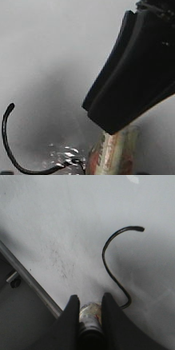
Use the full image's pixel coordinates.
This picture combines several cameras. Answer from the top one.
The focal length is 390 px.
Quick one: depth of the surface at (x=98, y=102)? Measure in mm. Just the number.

234

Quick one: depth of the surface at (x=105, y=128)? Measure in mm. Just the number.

240

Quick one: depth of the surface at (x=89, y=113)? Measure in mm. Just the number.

239

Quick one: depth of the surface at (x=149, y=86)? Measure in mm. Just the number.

226

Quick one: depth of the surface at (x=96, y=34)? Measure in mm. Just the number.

374

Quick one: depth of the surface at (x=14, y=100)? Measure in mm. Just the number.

291

